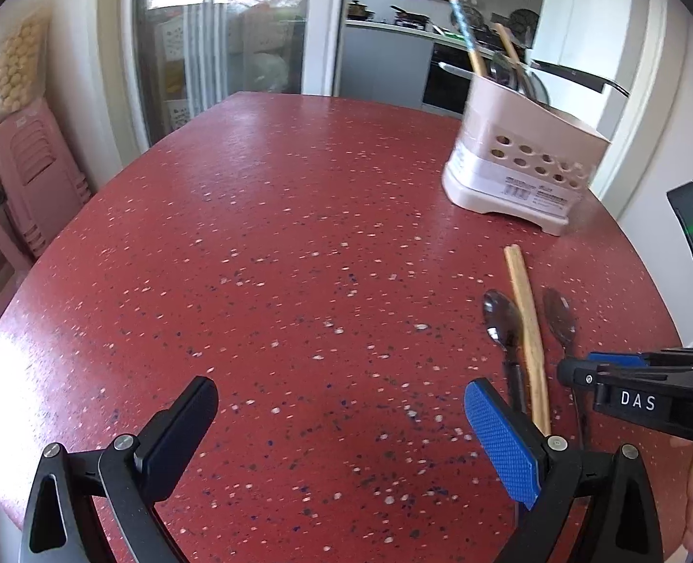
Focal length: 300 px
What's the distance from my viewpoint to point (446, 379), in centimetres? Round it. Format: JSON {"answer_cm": 16}
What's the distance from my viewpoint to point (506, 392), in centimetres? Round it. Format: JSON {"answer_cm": 15}
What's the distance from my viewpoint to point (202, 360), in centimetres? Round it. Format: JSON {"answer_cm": 15}
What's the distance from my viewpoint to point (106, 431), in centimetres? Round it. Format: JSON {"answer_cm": 11}
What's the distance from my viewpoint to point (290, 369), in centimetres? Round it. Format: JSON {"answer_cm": 15}
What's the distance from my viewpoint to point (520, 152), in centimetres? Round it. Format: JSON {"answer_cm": 22}
